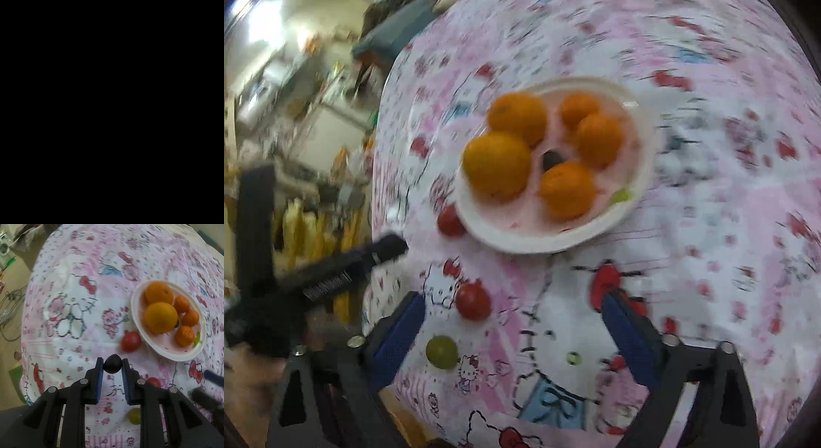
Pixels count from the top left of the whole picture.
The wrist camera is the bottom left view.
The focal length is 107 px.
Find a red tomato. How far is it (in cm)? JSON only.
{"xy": [130, 341], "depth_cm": 16.8}
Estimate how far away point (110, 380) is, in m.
0.16
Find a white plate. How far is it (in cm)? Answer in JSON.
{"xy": [171, 352], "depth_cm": 17.0}
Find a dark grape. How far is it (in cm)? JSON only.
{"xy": [112, 364], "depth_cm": 10.7}
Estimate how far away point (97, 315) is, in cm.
18.6
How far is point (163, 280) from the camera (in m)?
0.22
